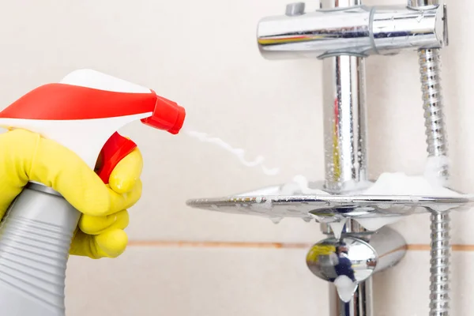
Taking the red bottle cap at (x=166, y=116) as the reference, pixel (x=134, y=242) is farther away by 18.5 cm.
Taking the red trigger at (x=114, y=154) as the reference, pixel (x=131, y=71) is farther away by 22.4 cm.
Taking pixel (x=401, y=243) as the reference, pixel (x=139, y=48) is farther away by 11.4 cm.
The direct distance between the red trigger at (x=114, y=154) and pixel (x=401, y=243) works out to 22.7 cm.
